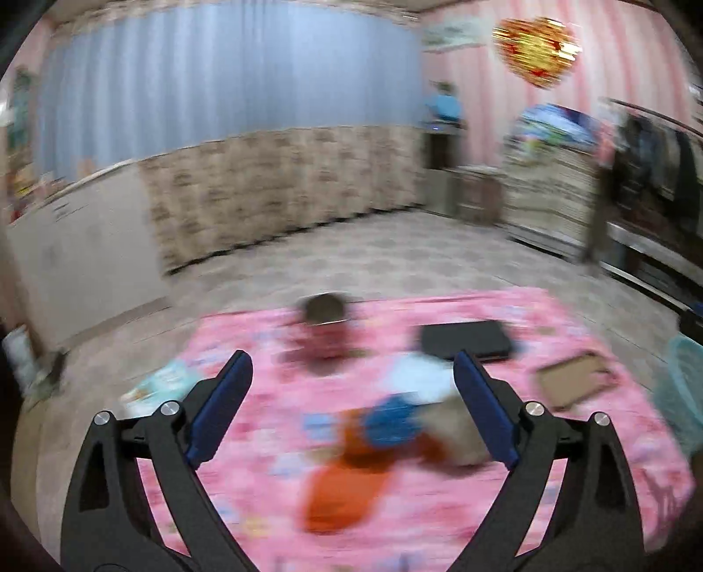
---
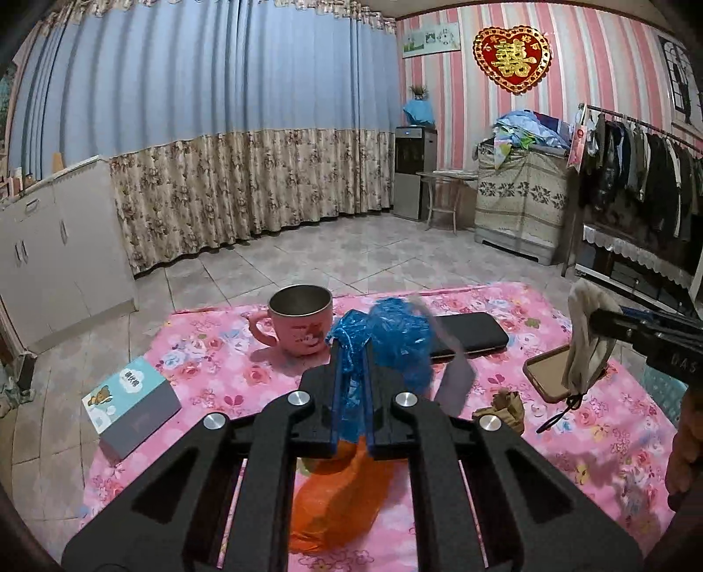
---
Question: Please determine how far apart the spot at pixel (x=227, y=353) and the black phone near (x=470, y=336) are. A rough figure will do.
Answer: approx. 13 inches

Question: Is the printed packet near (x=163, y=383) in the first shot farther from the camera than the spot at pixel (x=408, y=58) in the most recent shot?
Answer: no

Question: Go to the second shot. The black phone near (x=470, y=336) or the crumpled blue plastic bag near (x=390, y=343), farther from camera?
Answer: the black phone

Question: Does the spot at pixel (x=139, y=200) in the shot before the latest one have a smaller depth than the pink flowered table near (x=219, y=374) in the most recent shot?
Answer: no

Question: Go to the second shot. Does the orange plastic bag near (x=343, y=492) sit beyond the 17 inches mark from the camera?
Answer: no

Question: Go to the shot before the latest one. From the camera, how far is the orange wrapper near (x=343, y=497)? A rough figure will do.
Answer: approx. 7 inches

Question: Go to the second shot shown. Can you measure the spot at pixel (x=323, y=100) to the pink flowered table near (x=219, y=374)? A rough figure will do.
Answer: approx. 104 inches

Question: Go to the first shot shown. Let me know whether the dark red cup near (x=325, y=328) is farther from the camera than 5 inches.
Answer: yes

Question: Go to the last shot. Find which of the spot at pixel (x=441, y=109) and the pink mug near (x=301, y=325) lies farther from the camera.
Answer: the spot at pixel (x=441, y=109)

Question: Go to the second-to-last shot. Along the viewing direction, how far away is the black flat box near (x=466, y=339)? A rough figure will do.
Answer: approx. 14 inches

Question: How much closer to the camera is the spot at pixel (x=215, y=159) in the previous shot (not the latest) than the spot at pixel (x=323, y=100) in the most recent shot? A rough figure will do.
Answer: 16 inches

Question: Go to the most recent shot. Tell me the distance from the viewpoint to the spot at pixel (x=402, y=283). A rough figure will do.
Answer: approx. 61 inches

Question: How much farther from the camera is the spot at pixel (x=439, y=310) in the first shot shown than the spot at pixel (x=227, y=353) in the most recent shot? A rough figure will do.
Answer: 4 inches

